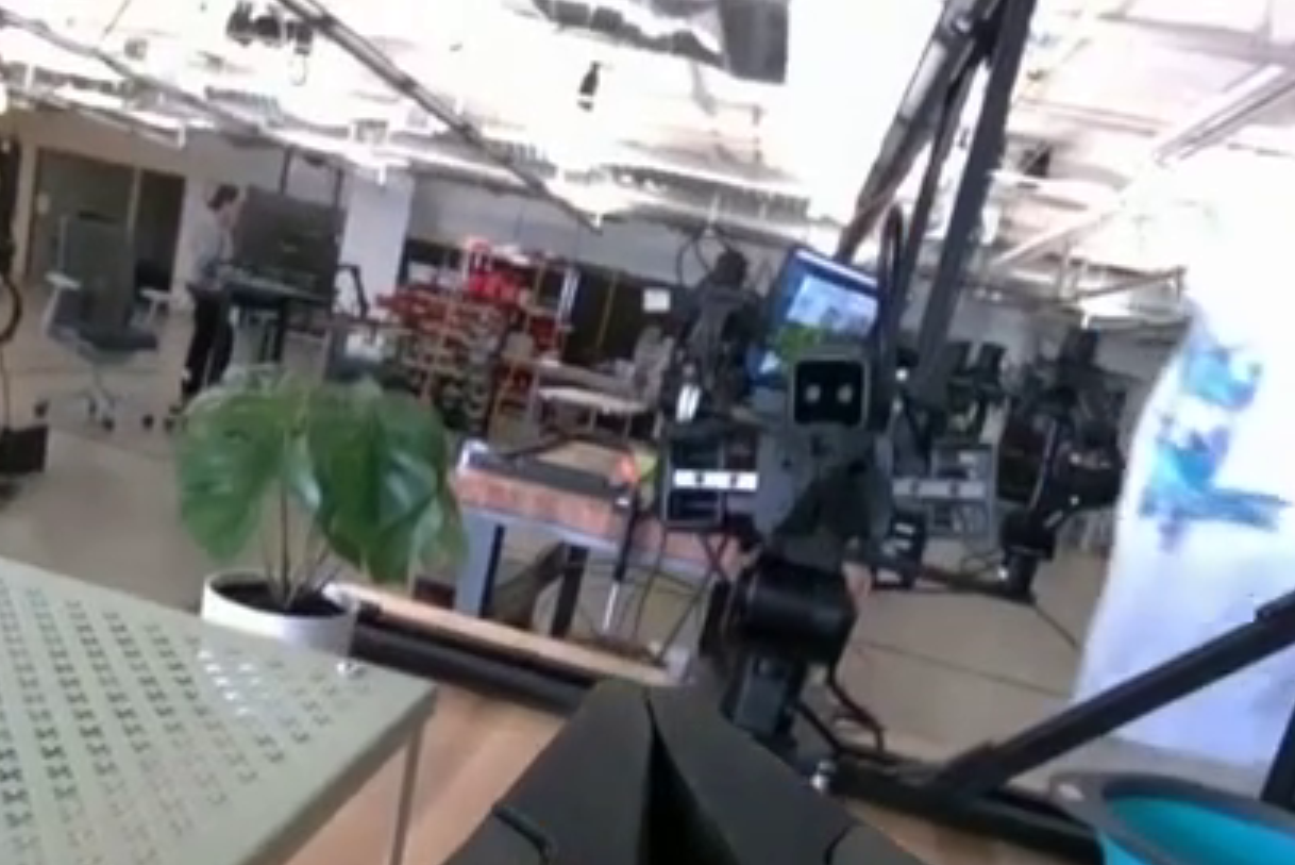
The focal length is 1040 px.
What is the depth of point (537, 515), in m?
2.09
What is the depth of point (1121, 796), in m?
0.78
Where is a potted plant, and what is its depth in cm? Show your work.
Pixel: (317, 458)
Endpoints: (183, 512), (457, 512)
Apparent size = 457 − 183 = 274 px
Physical size ≈ 15.3 cm
Distance from the camera = focal length × physical size ÷ apparent size = 1040 × 15.3 ÷ 274 = 58.1 cm
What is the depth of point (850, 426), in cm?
58.8
